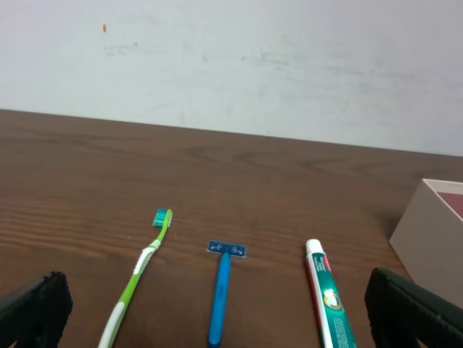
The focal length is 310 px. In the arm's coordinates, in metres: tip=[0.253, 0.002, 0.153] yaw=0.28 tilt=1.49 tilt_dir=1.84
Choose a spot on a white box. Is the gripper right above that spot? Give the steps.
White box: pixel (453, 240)
Going straight down, the gripper lands: below the picture
Gap right in the picture ≈ 0.232 m
Gap up in the picture ≈ 0.148 m
Picture right, in the arm's axes = (cos(yaw), sin(yaw)) = (cos(0.28), sin(0.28)) = (0.961, 0.276)
Picture up, in the arm's axes = (-sin(yaw), cos(yaw)) = (-0.276, 0.961)
Move = gap right × picture right + gap up × picture up = 0.232 × (0.961, 0.276) + 0.148 × (-0.276, 0.961) = (0.182, 0.206) m
Target = tip + move = (0.253, 0.002) + (0.182, 0.206) = (0.435, 0.208) m
Length of the move = √(0.182² + 0.206²) = 0.275 m
Lined up (within 0.02 m)? 0.275 ≥ 0.02, so no
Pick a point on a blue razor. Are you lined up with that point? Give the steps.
Blue razor: pixel (229, 249)
Going straight down, the gripper lands: below the picture
Gap right in the picture ≈ 0.037 m
Gap up in the picture ≈ 0.181 m
Picture right, in the arm's axes = (cos(yaw), sin(yaw)) = (cos(0.28), sin(0.28)) = (0.961, 0.276)
Picture up, in the arm's axes = (-sin(yaw), cos(yaw)) = (-0.276, 0.961)
Move = gap right × picture right + gap up × picture up = 0.037 × (0.961, 0.276) + 0.181 × (-0.276, 0.961) = (-0.014, 0.184) m
Target = tip + move = (0.253, 0.002) + (-0.014, 0.184) = (0.239, 0.186) m
Length of the move = √((-0.014)² + 0.184²) = 0.185 m
Lined up (within 0.02 m)? 0.185 ≥ 0.02, so no
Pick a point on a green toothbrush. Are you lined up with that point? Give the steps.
Green toothbrush: pixel (162, 221)
Going straight down, the gripper lands: below the picture
Gap right in the picture ≈ -0.038 m
Gap up in the picture ≈ 0.217 m
Picture right, in the arm's axes = (cos(yaw), sin(yaw)) = (cos(0.28), sin(0.28)) = (0.961, 0.276)
Picture up, in the arm's axes = (-sin(yaw), cos(yaw)) = (-0.276, 0.961)
Move = gap right × picture right + gap up × picture up = -0.038 × (0.961, 0.276) + 0.217 × (-0.276, 0.961) = (-0.096, 0.198) m
Target = tip + move = (0.253, 0.002) + (-0.096, 0.198) = (0.157, 0.200) m
Length of the move = √((-0.096)² + 0.198²) = 0.220 m
Lined up (within 0.02 m)? 0.220 ≥ 0.02, so no
